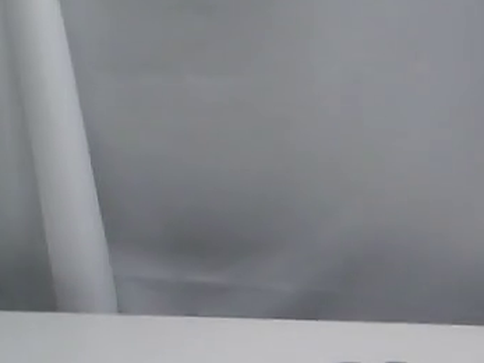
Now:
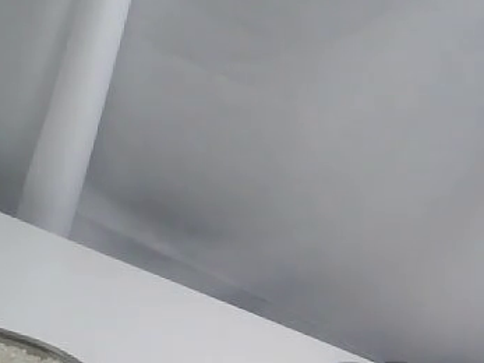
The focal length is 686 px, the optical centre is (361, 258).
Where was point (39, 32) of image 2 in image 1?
out of view
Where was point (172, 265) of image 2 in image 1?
[227, 294]
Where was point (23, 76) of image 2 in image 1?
[1, 163]
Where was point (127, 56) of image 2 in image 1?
[92, 99]
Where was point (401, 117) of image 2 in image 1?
[399, 45]
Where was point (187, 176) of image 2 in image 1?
[203, 199]
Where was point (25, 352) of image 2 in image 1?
out of view
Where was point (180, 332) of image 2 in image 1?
out of view
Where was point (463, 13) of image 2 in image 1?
out of view
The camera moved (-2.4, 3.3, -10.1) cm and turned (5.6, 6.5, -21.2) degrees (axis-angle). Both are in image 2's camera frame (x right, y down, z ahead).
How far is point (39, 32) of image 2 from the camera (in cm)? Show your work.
In image 1: out of view, so can't triangulate
Depth ≈ 82.3 cm
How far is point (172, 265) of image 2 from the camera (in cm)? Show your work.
In image 1: (227, 294)
Lens distortion: small
With the camera's turn undone = (227, 294) rotated by (-5.6, -6.5, 21.2) degrees = (128, 295)
Shift in x = 128 - 172 = -44 px
Pixels from centre = 128 - 361 = -233 px
Depth = (focal length · move right - pixels from centre · move ahead) / shift = (686 · (-2.4) - (-233) · (-10.1)) / (-44) = (-1646.4 - 2353.3) / (-44) = -3999.7 / (-44) = 90.9 cm
